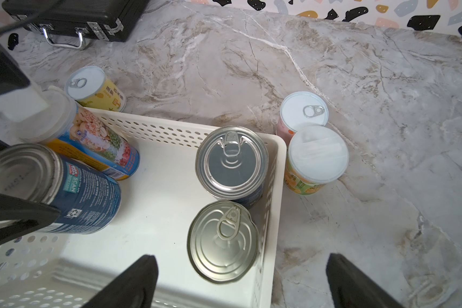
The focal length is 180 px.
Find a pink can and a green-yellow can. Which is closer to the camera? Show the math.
Pink can: at (304, 114), depth ≈ 28.6 cm
Green-yellow can: at (316, 159), depth ≈ 23.2 cm
Compare the depths: 23.2 < 28.6
Answer: green-yellow can
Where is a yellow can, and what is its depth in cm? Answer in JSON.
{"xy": [96, 88], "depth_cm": 32.8}
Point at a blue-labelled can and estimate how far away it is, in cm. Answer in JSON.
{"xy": [59, 184], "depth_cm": 18.5}
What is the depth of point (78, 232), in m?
0.229
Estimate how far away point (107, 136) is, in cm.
26.4
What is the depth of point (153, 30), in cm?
46.8
